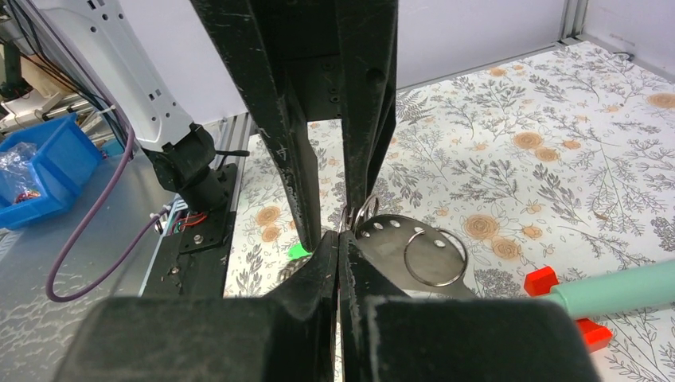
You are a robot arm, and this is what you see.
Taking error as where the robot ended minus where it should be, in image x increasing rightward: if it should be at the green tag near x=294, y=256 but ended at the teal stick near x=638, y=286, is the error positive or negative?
positive
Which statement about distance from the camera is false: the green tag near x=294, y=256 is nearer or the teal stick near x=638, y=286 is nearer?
the green tag is nearer
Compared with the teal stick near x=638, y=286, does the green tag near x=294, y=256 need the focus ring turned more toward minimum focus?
no
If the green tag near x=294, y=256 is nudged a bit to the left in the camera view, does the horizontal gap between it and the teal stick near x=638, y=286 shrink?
no
